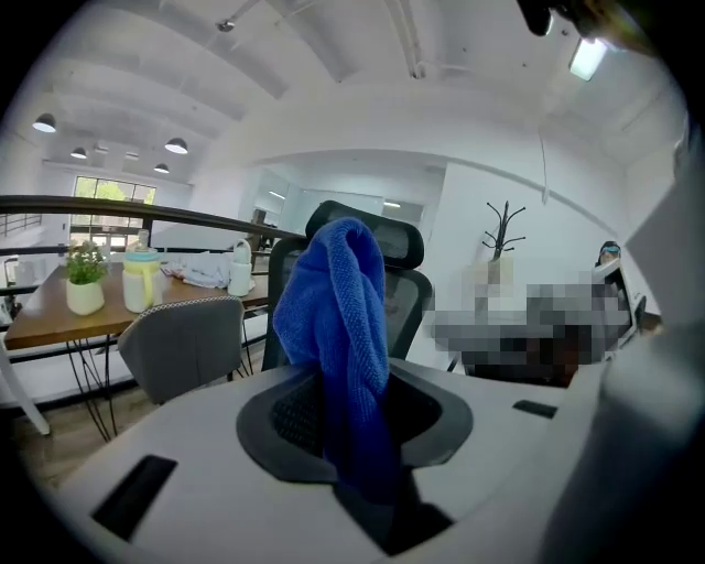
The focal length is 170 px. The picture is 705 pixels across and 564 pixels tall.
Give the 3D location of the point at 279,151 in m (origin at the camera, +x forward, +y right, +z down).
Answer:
(2.178, -1.145, -2.035)

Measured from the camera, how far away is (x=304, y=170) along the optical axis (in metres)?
3.931

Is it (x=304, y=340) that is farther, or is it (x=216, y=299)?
(x=216, y=299)

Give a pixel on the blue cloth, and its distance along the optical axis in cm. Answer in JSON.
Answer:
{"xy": [337, 329], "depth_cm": 7.8}

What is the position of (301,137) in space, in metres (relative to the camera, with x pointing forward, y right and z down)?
(1.985, -0.731, -2.093)

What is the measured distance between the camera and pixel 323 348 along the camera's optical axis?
7.9cm

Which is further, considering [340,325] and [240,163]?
[240,163]

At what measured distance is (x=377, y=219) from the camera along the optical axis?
540mm

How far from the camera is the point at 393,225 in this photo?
0.529 m

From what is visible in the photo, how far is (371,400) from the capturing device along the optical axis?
0.068 m

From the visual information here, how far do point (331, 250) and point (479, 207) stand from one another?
5.856ft

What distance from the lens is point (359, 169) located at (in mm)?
3568

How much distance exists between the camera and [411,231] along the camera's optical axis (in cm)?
49.9

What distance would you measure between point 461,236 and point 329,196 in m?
3.599

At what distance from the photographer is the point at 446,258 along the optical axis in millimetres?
1403

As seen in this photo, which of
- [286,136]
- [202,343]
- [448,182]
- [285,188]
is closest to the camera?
[202,343]

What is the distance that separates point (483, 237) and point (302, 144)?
2.553 metres

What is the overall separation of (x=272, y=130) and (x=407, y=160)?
2.520 meters
